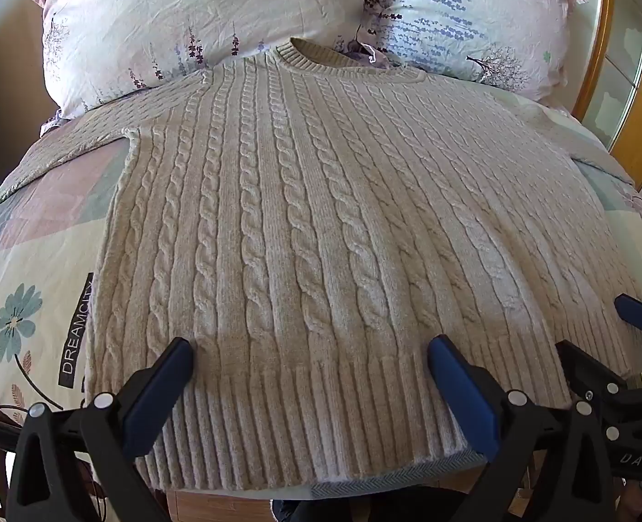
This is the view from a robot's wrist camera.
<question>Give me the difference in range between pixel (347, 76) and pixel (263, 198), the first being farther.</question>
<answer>about 0.139m</answer>
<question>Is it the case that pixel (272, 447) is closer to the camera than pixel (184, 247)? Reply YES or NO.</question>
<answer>YES</answer>
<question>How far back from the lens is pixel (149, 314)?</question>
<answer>about 0.104m</answer>
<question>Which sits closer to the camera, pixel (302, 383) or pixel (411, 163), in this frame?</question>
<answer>pixel (302, 383)</answer>
